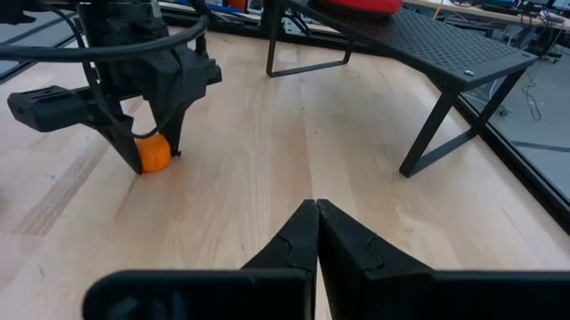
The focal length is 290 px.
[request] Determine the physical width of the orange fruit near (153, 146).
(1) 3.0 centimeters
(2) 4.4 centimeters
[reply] (1)
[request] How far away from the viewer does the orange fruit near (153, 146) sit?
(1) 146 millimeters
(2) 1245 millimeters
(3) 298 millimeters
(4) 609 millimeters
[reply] (3)
